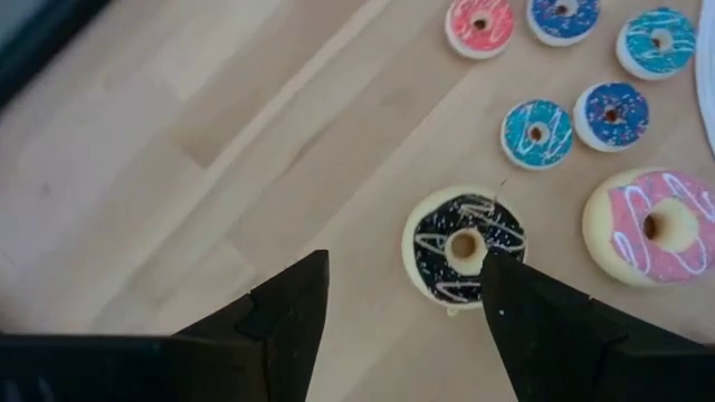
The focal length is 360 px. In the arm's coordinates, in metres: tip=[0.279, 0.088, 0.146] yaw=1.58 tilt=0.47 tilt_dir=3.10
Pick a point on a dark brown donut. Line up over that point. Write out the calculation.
Dark brown donut: pixel (463, 246)
Spot straight below the gripper: (370, 256)
Offset right in the picture ≈ 0.061 m
Offset up in the picture ≈ 0.007 m
Picture right, in the arm's axes = (cos(yaw), sin(yaw)) = (cos(1.58), sin(1.58)) = (-0.009, 1.000)
Picture up, in the arm's axes = (-sin(yaw), cos(yaw)) = (-1.000, -0.009)
Move = offset right × picture right + offset up × picture up = 0.061 × (-0.009, 1.000) + 0.007 × (-1.000, -0.009) = (-0.008, 0.061) m
Goal = tip + move = (0.279, 0.088) + (-0.008, 0.061) = (0.271, 0.149) m
Length of the move = √((-0.008)² + 0.061²) = 0.062 m
Lined up before moving (within 0.02 m)? 0.062 ≥ 0.02, so no
